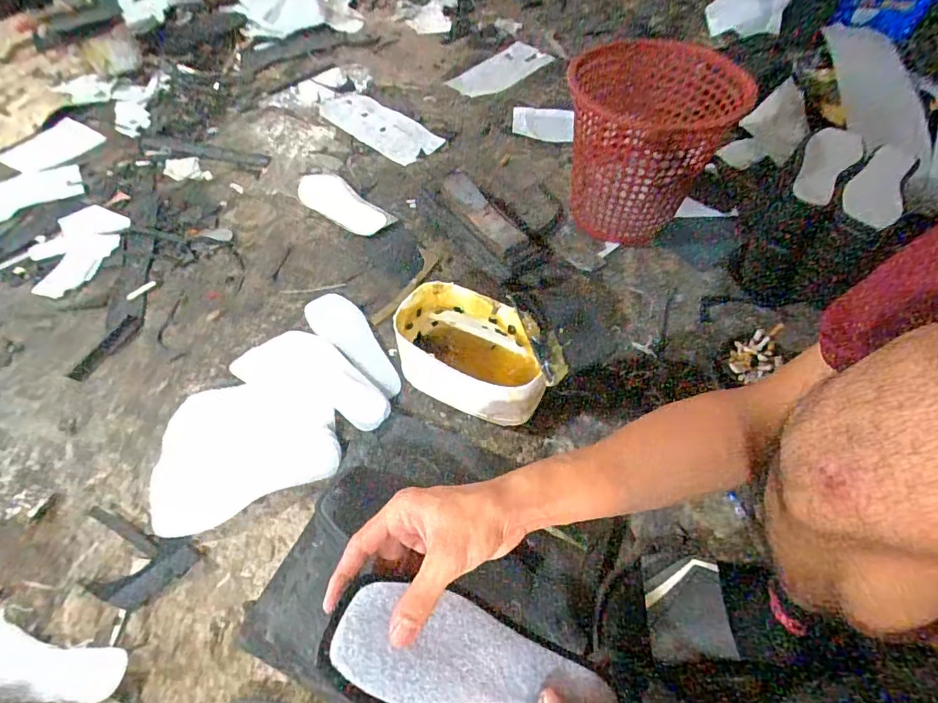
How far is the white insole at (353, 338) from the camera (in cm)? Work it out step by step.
Edge pixels: (305, 306), (401, 390)
Real size ≈ 18.9 cm
Apparent size = sqrt((401 - 305)^2 + (390 - 306)^2) = 128 px
Focal length ≈ 480 px
Distance = focal length * real size / apparent size = 480 * 18.9 / 128 = 70.9 cm
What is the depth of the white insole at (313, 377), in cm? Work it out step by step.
Edge pixels: (245, 351), (390, 412)
Real size ≈ 21.8 cm
Apparent size = sqrt((390 - 245)^2 + (412 - 351)^2) = 157 px
Distance = focal length * real size / apparent size = 480 * 21.8 / 157 = 66.6 cm
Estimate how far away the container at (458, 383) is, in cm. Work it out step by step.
Edge pixels: (393, 318), (547, 384)
Real size ≈ 22.2 cm
Apparent size = sqrt((547 - 393)^2 + (384 - 318)^2) = 168 px
Distance = focal length * real size / apparent size = 480 * 22.2 / 168 = 63.4 cm
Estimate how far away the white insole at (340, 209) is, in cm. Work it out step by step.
Edge pixels: (300, 178), (385, 228)
Real size ≈ 18.0 cm
Apparent size = sqrt((385 - 300)^2 + (228 - 178)^2) = 99 px
Distance = focal length * real size / apparent size = 480 * 18.0 / 99 = 87.3 cm
